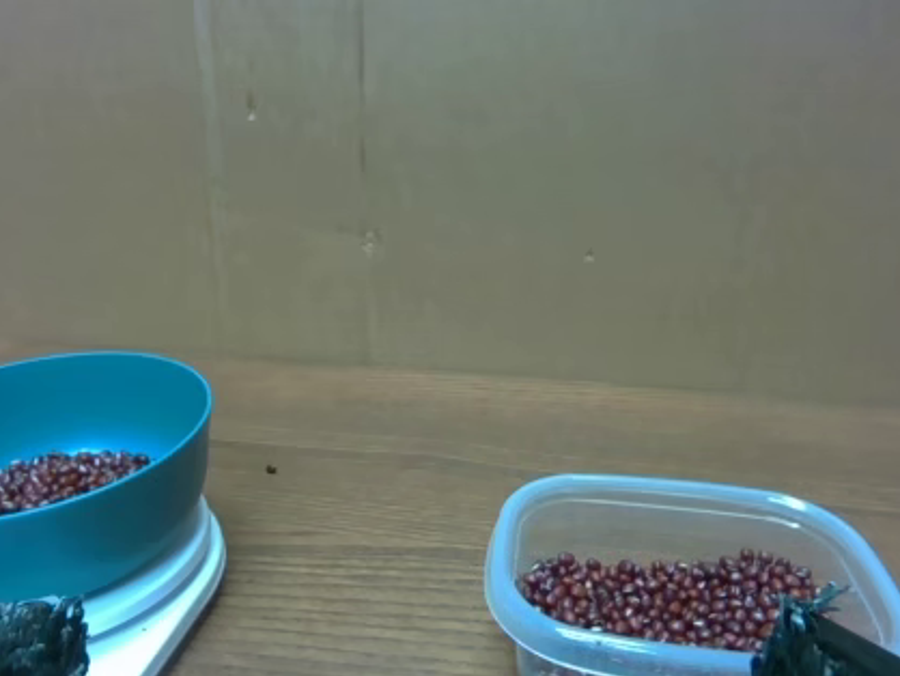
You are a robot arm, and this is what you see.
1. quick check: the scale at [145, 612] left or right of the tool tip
Left!
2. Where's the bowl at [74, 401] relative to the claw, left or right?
Looks like left.
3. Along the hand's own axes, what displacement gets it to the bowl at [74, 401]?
Measured from the fingertips in the end effector's frame, the bowl at [74, 401] lies 8.3 inches to the left, 4.3 inches down and 11.6 inches forward.
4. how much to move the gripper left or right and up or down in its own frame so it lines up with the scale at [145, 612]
Move 5.2 inches to the left and 6.2 inches down.
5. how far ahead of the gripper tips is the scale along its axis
Roughly 6.9 inches ahead of the tips.
